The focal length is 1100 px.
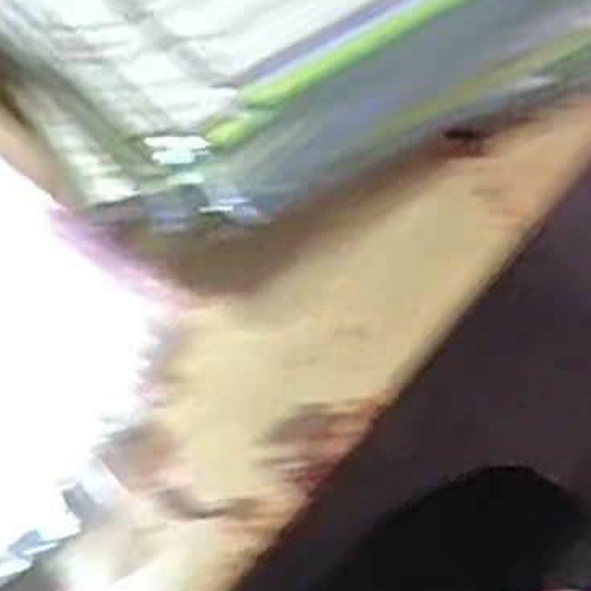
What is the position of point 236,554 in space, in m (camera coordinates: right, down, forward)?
(-0.017, 0.077, 0.323)

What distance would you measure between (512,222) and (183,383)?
0.445 feet

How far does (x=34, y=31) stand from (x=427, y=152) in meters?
0.147

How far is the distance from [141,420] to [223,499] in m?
0.035

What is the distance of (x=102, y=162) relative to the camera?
36.7cm

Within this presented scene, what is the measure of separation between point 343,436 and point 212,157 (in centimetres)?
9.7

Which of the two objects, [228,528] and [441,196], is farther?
[441,196]

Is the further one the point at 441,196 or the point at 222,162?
the point at 441,196

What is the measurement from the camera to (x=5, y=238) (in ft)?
1.152

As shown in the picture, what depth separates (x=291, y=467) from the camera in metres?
0.342

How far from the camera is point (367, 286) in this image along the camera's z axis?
38.3 centimetres

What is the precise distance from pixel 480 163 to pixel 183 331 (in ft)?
0.443

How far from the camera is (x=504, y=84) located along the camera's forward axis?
42.6cm

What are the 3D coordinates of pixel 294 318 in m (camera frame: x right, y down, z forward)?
(-0.001, 0.008, 0.373)

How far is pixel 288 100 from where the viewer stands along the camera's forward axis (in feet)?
1.171

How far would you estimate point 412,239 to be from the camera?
394 millimetres

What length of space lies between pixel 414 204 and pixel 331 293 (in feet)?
0.159

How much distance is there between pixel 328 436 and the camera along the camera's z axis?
13.75 inches

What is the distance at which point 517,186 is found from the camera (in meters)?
0.412

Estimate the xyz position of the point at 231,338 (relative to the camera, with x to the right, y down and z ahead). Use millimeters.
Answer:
(-21, 14, 363)
